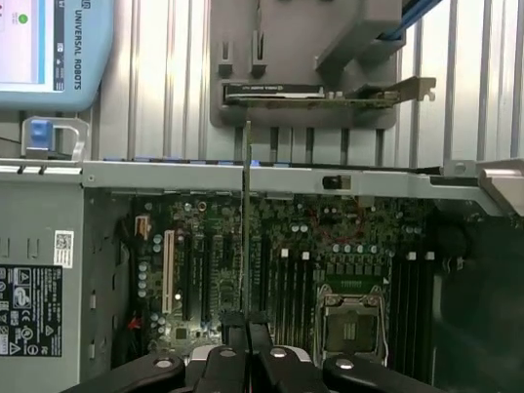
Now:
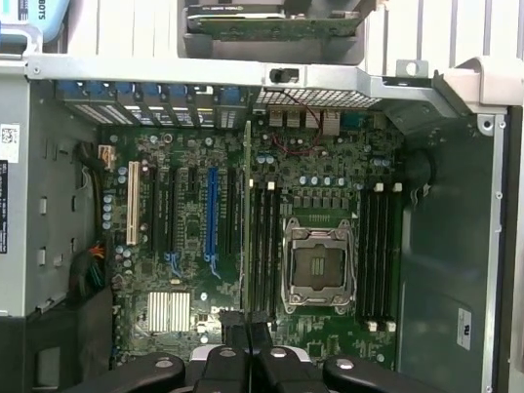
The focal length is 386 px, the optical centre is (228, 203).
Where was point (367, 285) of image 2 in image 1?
[398, 349]
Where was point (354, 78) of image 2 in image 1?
[405, 183]
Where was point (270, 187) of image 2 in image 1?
[305, 257]
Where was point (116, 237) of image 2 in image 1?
[151, 304]
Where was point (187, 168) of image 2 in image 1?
[221, 235]
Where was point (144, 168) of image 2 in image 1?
[180, 237]
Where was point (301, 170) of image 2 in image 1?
[333, 236]
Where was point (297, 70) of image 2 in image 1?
[349, 177]
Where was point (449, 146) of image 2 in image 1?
[487, 227]
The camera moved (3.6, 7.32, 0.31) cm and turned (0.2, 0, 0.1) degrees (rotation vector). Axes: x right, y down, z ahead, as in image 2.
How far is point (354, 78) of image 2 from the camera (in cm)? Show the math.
In image 1: (405, 183)
Lens distortion: small
With the camera's turn undone = (405, 183) rotated by (-0.2, 0, -0.1) degrees = (405, 184)
Parallax in y = 184 - 78 = 106 px
Pixels from centre = 184 - 203 = -19 px
Depth = (focal length · move down - pixels from centre · move ahead) / parallax = (386 · 7.32 - (-19) · 0.31) / 106 = (2825.52 - (-5.89)) / 106 = 2831.41 / 106 = 26.7 cm
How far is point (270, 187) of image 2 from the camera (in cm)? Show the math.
In image 1: (305, 257)
Lens distortion: small
With the camera's turn undone = (305, 257) rotated by (-0.2, 0, -0.1) degrees = (305, 258)
Parallax in y = 258 - 187 = 71 px
Pixels from centre = 258 - 203 = 55 px
Depth = (focal length · move down - pixels from centre · move ahead) / parallax = (386 · 7.32 - 55 · 0.31) / 71 = (2825.52 - 17.05) / 71 = 2808.47 / 71 = 39.6 cm
